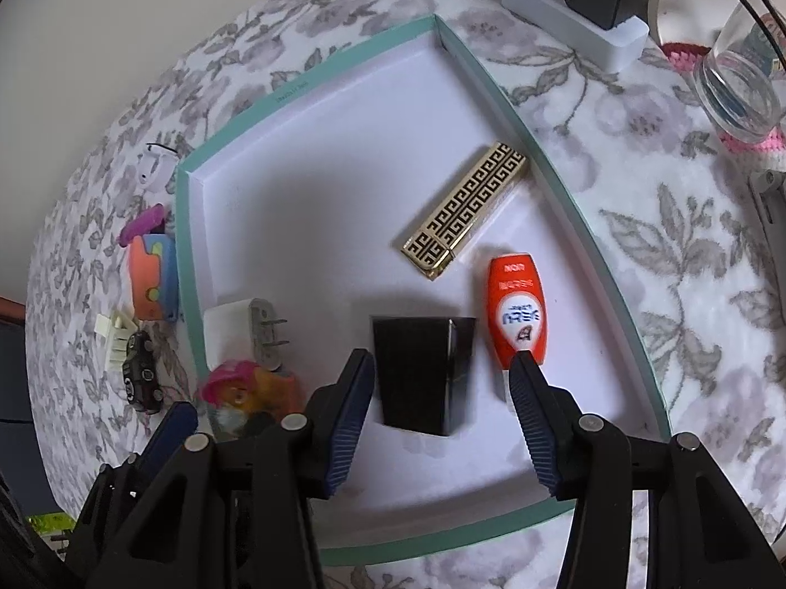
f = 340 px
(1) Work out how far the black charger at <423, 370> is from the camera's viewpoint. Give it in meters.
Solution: 0.136 m
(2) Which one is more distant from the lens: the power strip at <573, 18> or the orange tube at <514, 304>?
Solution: the power strip
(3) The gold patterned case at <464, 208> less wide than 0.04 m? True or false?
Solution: true
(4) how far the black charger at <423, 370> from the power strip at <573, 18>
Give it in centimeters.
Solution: 23.5 cm
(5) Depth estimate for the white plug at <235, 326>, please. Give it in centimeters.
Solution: 16.6 cm
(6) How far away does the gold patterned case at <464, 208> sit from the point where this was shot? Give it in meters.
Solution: 0.167 m
